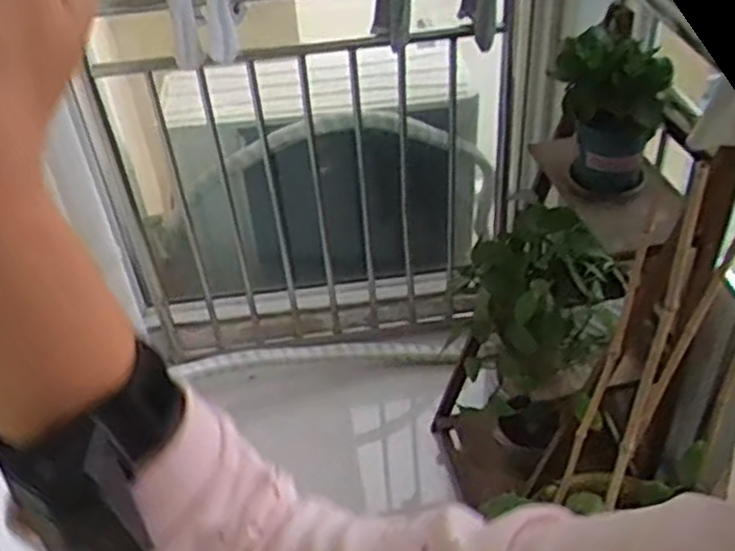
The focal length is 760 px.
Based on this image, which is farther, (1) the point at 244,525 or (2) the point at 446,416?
(2) the point at 446,416

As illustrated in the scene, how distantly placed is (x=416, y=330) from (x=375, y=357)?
0.645ft

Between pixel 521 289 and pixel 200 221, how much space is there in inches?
37.09

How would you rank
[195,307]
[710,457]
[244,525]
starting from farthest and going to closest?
[195,307] → [710,457] → [244,525]

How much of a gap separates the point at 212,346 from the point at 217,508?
1.908 meters

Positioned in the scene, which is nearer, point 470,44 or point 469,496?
point 470,44

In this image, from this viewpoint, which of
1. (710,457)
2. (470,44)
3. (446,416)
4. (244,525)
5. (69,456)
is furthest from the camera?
(446,416)

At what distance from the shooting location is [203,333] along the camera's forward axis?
2.179 metres

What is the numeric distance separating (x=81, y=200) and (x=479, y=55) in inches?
39.85

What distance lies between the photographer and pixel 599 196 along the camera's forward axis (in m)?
1.255

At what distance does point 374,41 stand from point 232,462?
1364 millimetres

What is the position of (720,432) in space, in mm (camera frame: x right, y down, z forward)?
(527, 234, 1137)

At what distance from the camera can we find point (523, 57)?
187.4cm

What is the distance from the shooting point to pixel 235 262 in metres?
2.055

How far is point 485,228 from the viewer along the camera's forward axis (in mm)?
2542

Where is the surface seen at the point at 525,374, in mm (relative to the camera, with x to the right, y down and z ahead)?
(302, 189, 1457)

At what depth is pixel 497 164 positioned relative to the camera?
2.005 metres

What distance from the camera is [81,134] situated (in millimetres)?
1749

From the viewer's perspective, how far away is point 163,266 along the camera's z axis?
6.949 ft

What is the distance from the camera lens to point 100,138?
5.721ft

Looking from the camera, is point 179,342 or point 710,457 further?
point 179,342

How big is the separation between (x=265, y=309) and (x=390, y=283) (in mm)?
367

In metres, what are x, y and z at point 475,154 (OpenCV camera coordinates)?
(0.306, -0.342, 2.162)
